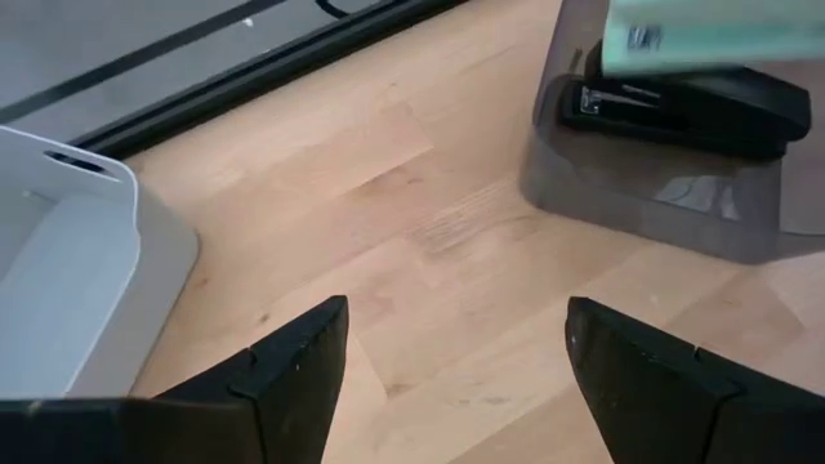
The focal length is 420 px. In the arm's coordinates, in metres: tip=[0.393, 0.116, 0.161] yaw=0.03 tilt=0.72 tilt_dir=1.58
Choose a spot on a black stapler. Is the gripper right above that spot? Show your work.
Black stapler: pixel (682, 99)
Spot straight below the gripper: (427, 360)
Gap right in the image: about 0.162 m
Gap up in the image: about 0.153 m
Image right, in the arm's axes = (cos(yaw), sin(yaw)) = (cos(0.03), sin(0.03)) = (1.000, 0.030)
Image up, in the arm's axes = (-sin(yaw), cos(yaw)) = (-0.030, 1.000)
Move = gap right * image right + gap up * image up = 0.162 * (1.000, 0.030) + 0.153 * (-0.030, 1.000) = (0.157, 0.158) m
Goal = tip + move = (0.393, 0.116) + (0.157, 0.158) = (0.550, 0.274) m
Length of the move = sqrt(0.157^2 + 0.158^2) = 0.223 m
Lined up (within 0.02 m)? 0.223 >= 0.02, so no
